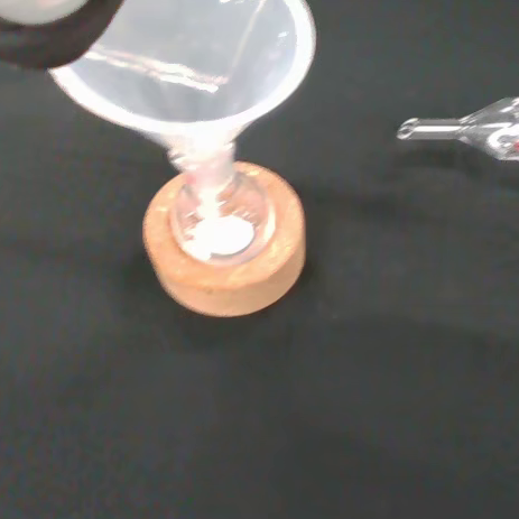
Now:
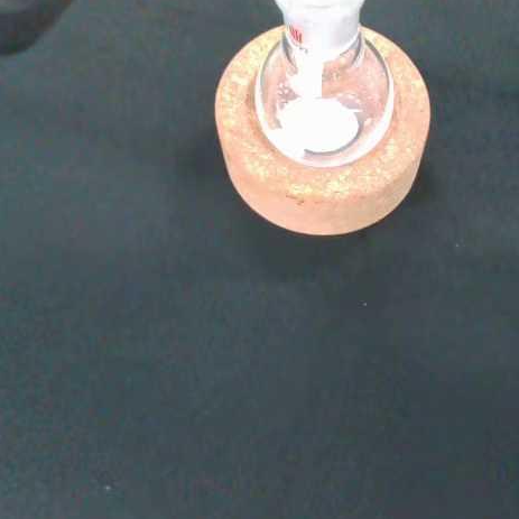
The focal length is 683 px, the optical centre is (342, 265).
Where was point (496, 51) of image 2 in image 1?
[359, 173]
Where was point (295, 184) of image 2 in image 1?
[204, 279]
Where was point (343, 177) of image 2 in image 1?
[240, 271]
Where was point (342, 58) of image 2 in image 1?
[227, 191]
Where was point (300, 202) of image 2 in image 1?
[209, 292]
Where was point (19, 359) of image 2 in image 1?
[1, 429]
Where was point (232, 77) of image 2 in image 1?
[156, 208]
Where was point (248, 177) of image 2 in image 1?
[170, 277]
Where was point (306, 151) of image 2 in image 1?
[212, 255]
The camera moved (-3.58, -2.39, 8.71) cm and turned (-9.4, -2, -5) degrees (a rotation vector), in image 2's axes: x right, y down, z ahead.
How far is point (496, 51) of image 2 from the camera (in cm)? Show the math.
Same point in image 1: (359, 173)
Lens distortion: small
Corrected for the turn = (359, 173) rotated by (9.4, 2, 5) degrees = (397, 58)
Disparity in x = 397 − 496 = -99 px
Pixels from centre = 397 − 342 = 55 px
Depth = (focal length × move right − pixels from centre × move ahead) / disparity = (683 × (-3.58) − 55 × 8.71) / (-99) = (-2445.14 − 479.05) / (-99) = -2924.19 / (-99) = 29.5 cm
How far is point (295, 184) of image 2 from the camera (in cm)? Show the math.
Same point in image 1: (204, 279)
Lens distortion: small
Corrected for the turn = (204, 279) rotated by (9.4, 2, 5) degrees = (231, 155)
Disparity in x = 231 − 295 = -64 px
Pixels from centre = 231 − 342 = -111 px
Depth = (focal length × move right − pixels from centre × move ahead) / disparity = (683 × (-3.58) − (-111) × 8.71) / (-64) = (-2445.14 − (-966.81)) / (-64) = -1478.33 / (-64) = 23.1 cm
